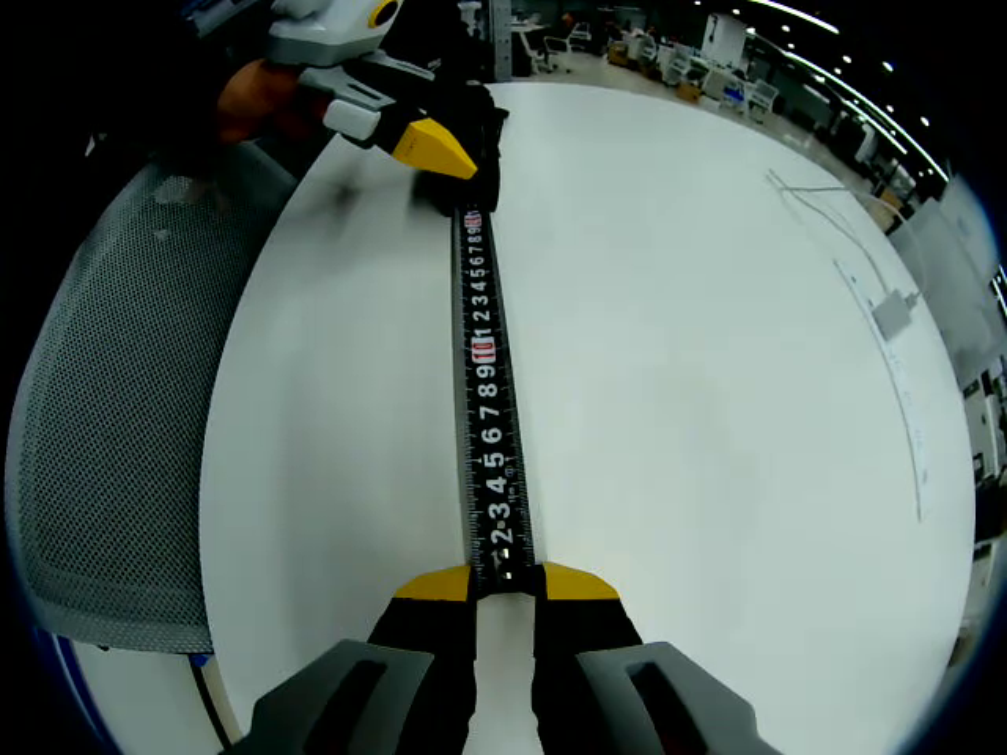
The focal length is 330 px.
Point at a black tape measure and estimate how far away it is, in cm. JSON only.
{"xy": [494, 488], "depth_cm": 11.7}
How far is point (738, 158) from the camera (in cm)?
23.3
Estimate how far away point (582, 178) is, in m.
0.200
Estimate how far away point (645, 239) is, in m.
0.177
